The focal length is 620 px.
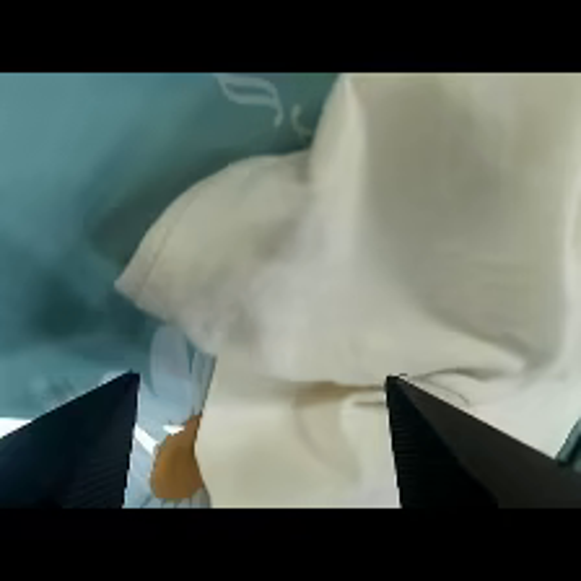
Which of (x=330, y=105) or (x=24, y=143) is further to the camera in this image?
(x=330, y=105)

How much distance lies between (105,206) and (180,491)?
12.0cm

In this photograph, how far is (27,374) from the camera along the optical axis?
0.541 ft

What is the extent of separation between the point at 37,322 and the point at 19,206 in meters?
0.032

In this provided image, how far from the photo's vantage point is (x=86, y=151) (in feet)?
0.486

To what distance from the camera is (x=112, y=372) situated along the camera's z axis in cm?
18.4

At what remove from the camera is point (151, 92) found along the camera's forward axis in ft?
0.500

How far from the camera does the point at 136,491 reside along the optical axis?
0.704 feet

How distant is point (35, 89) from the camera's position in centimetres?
13.4

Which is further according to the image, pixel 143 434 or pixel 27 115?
pixel 143 434

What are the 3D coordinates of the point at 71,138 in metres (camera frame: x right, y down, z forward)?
(-0.046, -0.038, 0.144)

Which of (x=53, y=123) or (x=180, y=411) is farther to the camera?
(x=180, y=411)

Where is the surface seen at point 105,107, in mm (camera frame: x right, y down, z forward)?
(-39, -45, 146)

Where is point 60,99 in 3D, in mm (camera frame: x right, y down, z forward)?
(-47, -45, 138)

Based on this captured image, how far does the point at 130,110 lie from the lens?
0.151 m

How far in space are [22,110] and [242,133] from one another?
63 millimetres

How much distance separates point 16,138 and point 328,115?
96mm

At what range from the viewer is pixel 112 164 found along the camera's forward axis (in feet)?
0.505

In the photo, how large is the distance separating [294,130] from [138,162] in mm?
54

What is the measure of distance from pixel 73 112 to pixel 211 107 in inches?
1.53

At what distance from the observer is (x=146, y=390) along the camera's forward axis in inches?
7.74
